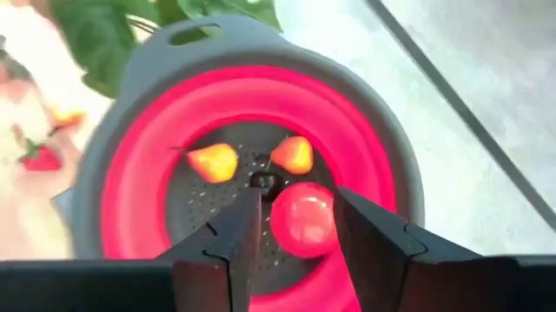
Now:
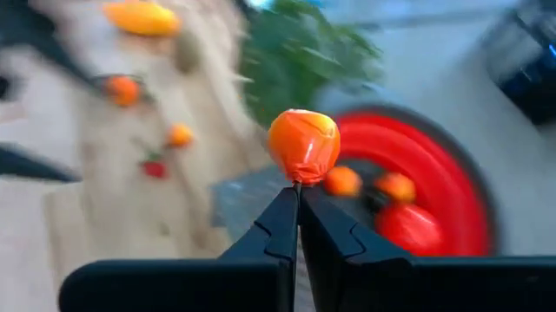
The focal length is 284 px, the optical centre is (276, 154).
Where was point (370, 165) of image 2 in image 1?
[265, 127]
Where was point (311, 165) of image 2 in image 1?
moved
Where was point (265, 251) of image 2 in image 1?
on the gripper
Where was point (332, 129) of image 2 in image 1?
moved
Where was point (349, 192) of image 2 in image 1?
[223, 176]
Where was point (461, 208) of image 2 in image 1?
[375, 179]
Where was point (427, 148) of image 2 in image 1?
[327, 99]
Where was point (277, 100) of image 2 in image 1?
[107, 64]
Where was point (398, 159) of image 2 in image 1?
[295, 117]
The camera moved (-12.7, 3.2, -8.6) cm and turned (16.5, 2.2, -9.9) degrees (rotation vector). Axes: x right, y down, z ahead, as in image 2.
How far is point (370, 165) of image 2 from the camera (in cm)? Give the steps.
Match in image 1: (265, 127)
Lens distortion: small
With the camera's turn undone = (265, 127) rotated by (-16.5, -2.2, 9.9) degrees = (252, 207)
Shift in x = 252 - 370 = -118 px
Pixels from centre = 252 - 276 = -24 px
Depth = (focal length * move right - pixels from centre * move ahead) / shift = (284 * (-12.7) - (-24) * (-8.6)) / (-118) = (-3606.8 - 206.4) / (-118) = -3813.2 / (-118) = 32.3 cm
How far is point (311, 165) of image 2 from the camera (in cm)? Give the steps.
Match in image 1: it moved, so can't triangulate
Depth ≈ 10.5 cm
